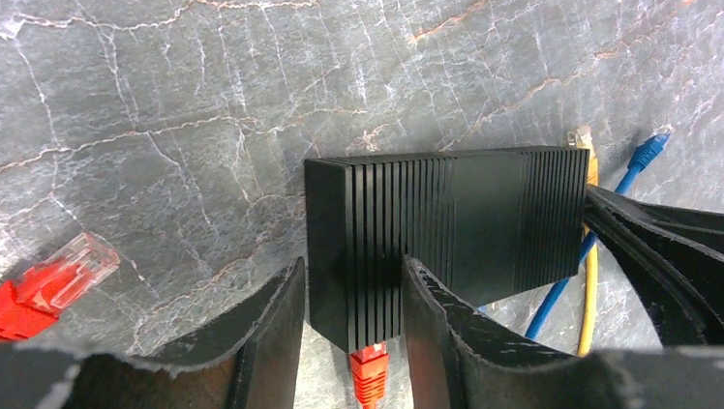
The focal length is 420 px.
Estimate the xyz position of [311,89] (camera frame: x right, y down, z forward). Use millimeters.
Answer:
(-18, -41, 151)

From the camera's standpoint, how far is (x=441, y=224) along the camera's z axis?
16.2cm

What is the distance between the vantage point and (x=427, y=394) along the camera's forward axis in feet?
0.30

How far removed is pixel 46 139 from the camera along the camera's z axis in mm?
112

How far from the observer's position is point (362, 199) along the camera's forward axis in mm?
141

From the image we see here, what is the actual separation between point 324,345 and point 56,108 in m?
0.12

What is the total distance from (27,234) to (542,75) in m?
0.23

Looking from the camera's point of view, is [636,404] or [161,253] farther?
[161,253]

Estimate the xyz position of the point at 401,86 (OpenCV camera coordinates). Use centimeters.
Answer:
(1.6, -4.8, 17.2)

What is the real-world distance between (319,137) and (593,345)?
259mm

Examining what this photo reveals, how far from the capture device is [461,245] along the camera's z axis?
16.9 centimetres

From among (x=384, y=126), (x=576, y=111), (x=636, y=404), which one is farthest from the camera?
(x=576, y=111)

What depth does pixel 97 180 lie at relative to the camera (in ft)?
0.39

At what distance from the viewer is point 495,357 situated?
6.7cm

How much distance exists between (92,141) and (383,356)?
129 millimetres

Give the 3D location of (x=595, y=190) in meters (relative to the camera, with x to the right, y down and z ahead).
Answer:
(0.129, -0.007, 0.232)

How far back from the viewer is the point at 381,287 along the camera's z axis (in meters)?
0.15

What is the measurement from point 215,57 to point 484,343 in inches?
4.49

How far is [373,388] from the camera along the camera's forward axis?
172 mm

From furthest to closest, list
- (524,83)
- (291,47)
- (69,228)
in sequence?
1. (524,83)
2. (291,47)
3. (69,228)

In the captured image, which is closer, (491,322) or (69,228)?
(491,322)

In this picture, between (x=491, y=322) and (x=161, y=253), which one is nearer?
(x=491, y=322)

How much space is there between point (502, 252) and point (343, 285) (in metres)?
0.08
